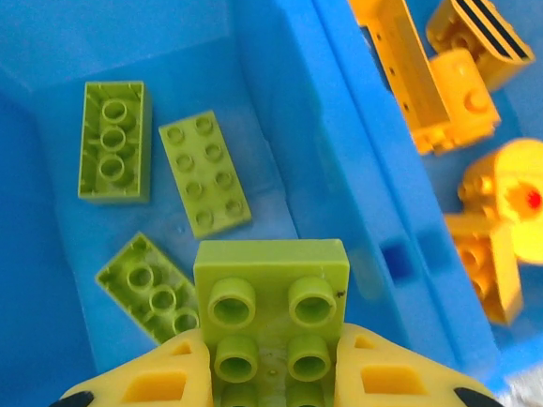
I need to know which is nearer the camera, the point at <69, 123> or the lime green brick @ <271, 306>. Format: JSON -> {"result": "lime green brick @ <271, 306>"}
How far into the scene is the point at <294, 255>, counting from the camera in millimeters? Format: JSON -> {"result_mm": 75}
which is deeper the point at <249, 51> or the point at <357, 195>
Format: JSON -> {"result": "point at <249, 51>"}
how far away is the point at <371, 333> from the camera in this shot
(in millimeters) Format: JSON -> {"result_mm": 85}
